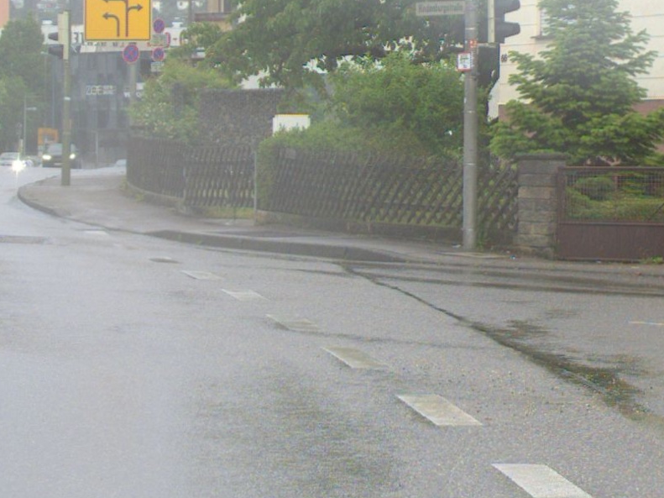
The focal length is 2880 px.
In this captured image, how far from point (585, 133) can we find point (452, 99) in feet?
14.9

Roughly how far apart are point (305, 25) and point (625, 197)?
429 inches

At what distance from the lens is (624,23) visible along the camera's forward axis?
32168 mm

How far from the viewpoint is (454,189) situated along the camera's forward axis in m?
32.7

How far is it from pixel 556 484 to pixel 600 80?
797 inches

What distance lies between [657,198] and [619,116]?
112 centimetres

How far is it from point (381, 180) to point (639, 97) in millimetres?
3422

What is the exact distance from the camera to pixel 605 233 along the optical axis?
30.8 metres

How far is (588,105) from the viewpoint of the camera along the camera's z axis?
3206cm

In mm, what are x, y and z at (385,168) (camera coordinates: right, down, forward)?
(626, -935, 33504)

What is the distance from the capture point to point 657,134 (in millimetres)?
31849

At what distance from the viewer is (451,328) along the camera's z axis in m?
20.3

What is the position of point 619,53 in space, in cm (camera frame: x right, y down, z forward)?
(322, -217, 3213)

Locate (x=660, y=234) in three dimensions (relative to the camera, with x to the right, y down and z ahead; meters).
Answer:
(3.46, -0.15, 30.37)

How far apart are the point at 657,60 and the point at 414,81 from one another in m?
5.16

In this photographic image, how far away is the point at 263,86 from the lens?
5278 centimetres

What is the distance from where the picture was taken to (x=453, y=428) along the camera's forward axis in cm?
1387

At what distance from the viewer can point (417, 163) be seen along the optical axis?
33028mm
